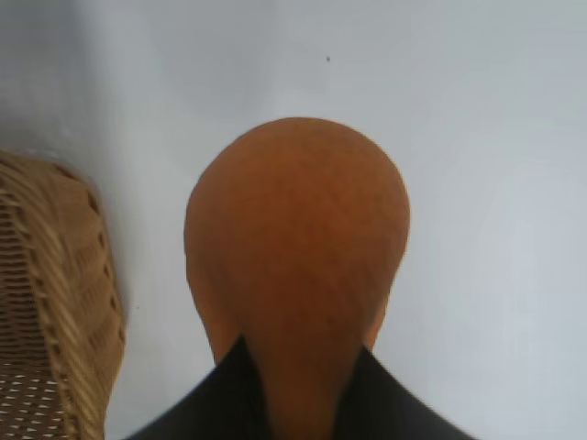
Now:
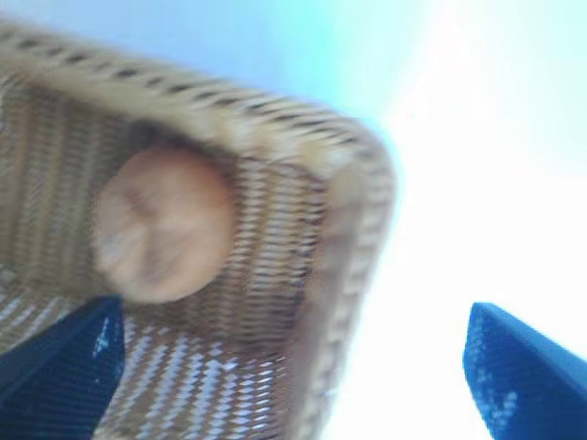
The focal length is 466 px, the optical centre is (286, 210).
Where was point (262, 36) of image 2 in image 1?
out of view
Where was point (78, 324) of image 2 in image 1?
on the gripper
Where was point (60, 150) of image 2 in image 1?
out of view
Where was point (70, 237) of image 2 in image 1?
out of view
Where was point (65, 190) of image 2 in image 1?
out of view
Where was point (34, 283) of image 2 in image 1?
out of view
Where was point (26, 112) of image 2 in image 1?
out of view
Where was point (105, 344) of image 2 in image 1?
on the gripper
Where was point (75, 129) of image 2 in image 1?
out of view
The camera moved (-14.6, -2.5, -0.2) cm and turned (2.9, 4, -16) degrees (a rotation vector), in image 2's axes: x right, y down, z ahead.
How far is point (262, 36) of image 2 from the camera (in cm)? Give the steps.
Same point in image 1: out of view, so can't triangulate
Depth by eye ≈ 26.9 cm
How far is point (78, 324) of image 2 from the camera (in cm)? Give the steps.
Same point in image 1: it moves with the camera, so can't triangulate
Depth by eye ≈ 10.0 cm
